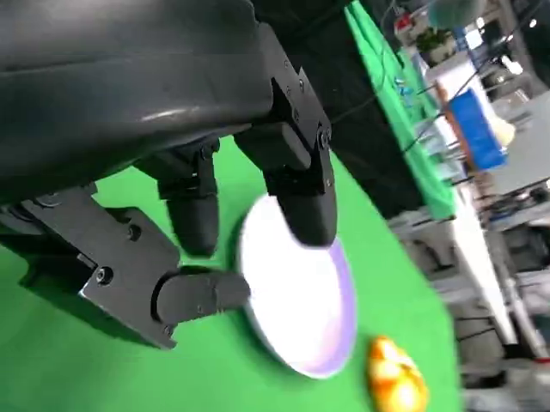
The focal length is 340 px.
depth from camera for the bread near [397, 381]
0.408 m
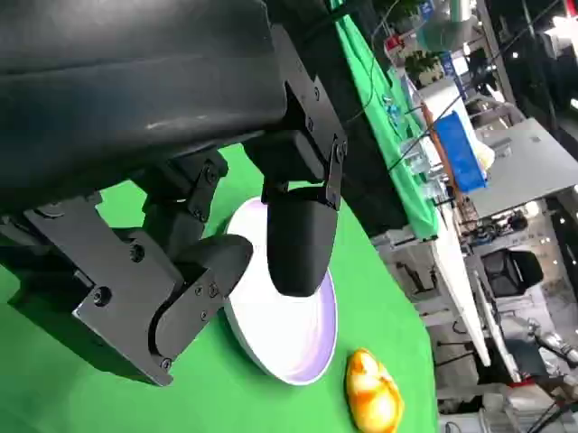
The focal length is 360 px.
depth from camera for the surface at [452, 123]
1.103 m
